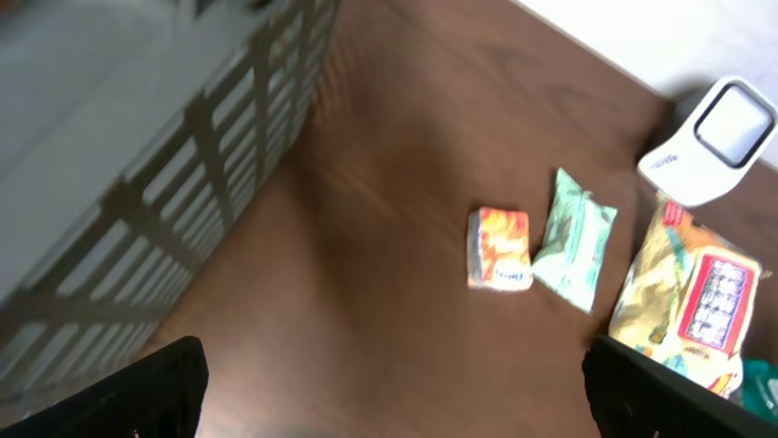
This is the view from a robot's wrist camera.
(1) I'm curious how wide the small orange packet is.
Solution: approximately 0.057 m
(2) the depth at the small orange packet?
Solution: approximately 0.371 m
(3) Estimate depth: the pale green pouch.
Solution: approximately 0.371 m
